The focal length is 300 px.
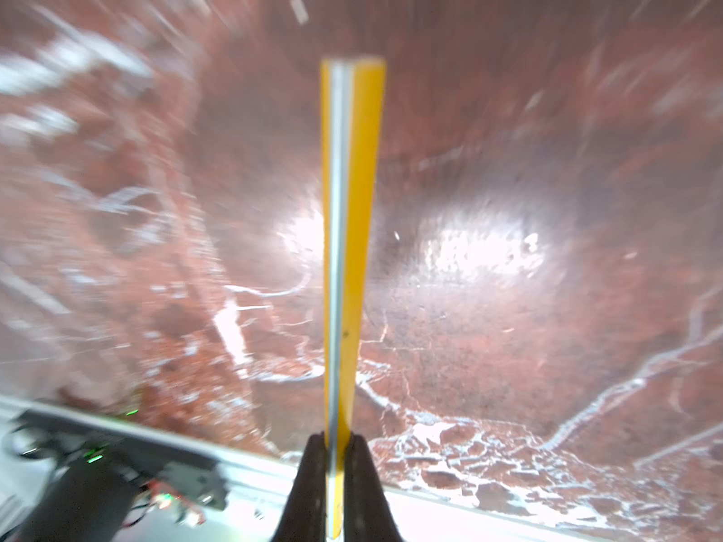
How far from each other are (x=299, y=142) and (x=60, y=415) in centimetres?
32.0

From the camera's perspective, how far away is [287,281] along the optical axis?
13.4 centimetres

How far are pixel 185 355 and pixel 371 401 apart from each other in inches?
4.45

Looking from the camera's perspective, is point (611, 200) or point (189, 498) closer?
point (611, 200)

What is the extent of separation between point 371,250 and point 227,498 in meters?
0.272

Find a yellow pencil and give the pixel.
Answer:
[349,281]

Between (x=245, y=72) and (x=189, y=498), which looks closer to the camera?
(x=245, y=72)

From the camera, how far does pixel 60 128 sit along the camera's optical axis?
4.42 inches

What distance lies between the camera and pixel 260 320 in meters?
0.149

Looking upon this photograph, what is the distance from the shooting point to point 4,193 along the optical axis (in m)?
0.133

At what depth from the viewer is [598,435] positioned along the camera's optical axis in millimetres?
153

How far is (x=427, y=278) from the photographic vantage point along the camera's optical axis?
0.123 metres

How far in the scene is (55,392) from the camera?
22.8 cm

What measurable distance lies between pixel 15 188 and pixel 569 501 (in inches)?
12.90

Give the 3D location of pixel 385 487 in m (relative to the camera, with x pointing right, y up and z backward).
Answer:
(0.016, -0.139, -0.211)

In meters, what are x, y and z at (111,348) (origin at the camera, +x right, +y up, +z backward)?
(-0.162, -0.046, -0.183)

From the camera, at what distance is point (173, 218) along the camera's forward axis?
0.415ft

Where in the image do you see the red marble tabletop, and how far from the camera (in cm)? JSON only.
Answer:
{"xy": [567, 352], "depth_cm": 13.2}

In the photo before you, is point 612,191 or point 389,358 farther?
point 389,358
